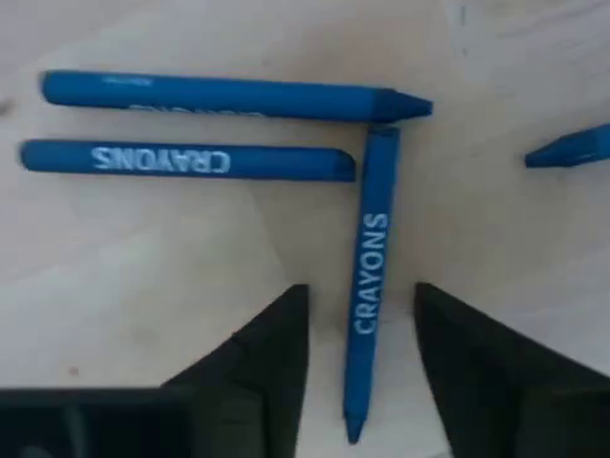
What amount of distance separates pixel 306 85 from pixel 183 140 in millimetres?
31

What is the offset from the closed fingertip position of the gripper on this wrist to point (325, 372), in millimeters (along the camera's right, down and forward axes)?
(-10, 18, 0)

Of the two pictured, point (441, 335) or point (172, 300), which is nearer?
point (441, 335)

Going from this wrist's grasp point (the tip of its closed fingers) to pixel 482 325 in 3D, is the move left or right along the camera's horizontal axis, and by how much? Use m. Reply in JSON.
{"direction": "right", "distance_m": 0.019}

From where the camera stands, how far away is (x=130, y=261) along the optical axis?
4.11 inches

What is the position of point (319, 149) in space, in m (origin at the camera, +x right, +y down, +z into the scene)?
(0.003, -0.018, 0.092)

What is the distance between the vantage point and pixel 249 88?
88 millimetres

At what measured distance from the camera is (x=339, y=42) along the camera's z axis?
0.09 meters

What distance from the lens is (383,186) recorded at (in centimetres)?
9.0

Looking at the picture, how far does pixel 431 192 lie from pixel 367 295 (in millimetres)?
28

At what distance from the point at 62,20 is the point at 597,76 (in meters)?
0.12

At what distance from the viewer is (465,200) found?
0.312ft

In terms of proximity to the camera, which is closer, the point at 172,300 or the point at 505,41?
the point at 505,41

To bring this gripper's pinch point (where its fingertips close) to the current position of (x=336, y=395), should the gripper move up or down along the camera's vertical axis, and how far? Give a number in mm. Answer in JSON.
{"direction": "down", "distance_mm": 25}

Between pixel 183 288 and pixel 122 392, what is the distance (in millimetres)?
71

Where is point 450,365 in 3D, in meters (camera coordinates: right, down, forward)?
(0.029, 0.027, 0.081)

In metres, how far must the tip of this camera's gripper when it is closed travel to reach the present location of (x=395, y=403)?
0.03

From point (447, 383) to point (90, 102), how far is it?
97 mm

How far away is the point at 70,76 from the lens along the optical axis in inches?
3.56

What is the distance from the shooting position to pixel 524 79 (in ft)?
0.29

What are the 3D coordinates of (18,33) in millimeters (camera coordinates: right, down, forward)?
(-63, -43, 93)

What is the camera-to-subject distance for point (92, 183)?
100 millimetres

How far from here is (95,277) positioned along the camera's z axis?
0.10 m

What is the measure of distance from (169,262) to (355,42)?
6.8cm
